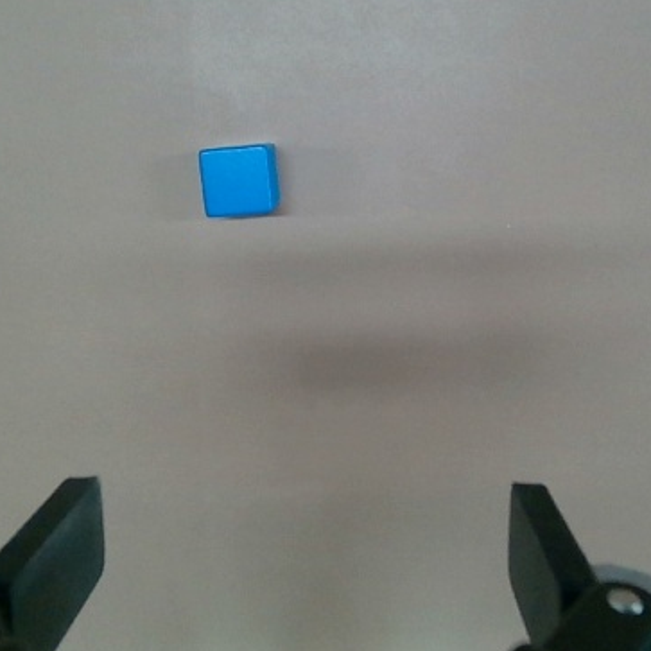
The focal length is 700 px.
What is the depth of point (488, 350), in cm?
57.5
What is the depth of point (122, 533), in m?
0.608
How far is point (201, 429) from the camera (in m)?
0.590
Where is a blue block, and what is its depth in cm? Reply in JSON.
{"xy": [241, 182], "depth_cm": 50.6}
